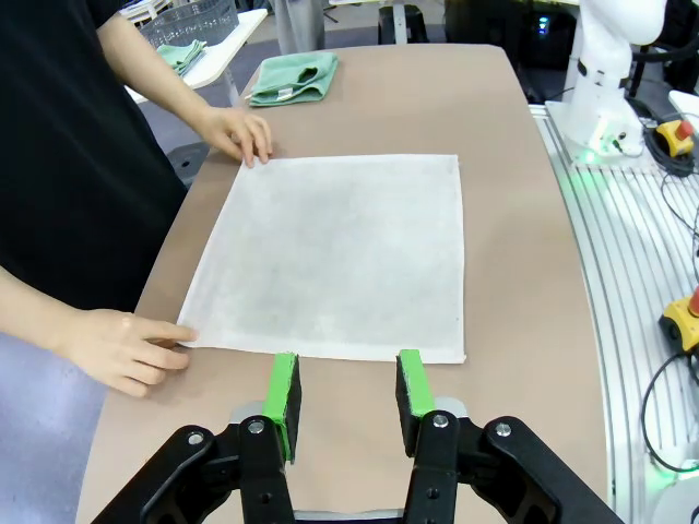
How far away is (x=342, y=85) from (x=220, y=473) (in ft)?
2.611

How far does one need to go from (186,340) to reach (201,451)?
15.32 inches

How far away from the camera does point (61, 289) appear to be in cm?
46.3

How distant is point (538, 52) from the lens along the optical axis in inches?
83.38

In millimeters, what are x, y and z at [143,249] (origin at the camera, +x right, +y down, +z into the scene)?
(-322, -31, 568)

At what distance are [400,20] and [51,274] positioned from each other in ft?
5.626

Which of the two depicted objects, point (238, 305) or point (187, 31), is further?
point (187, 31)

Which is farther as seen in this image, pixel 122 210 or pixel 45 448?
pixel 45 448

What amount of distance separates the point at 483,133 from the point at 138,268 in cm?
60.5

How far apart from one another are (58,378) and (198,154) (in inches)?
49.35

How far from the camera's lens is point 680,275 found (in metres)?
0.550

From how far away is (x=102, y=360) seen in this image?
1.245ft

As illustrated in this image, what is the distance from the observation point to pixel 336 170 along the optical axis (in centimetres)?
60.4

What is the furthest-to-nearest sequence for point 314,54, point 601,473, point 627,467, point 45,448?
point 45,448 → point 314,54 → point 627,467 → point 601,473

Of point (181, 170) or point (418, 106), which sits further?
point (181, 170)

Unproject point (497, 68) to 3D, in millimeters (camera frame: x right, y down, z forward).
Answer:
(323, -436, 741)

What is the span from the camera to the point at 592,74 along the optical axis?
2.027ft

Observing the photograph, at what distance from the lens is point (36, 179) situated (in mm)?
372

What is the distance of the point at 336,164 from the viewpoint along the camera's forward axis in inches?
24.11

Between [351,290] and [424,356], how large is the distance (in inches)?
4.75

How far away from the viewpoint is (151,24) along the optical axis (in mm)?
1030

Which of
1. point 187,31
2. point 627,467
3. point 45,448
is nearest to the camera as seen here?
point 627,467

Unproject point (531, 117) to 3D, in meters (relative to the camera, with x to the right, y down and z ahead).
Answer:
(0.330, -0.274, 0.627)
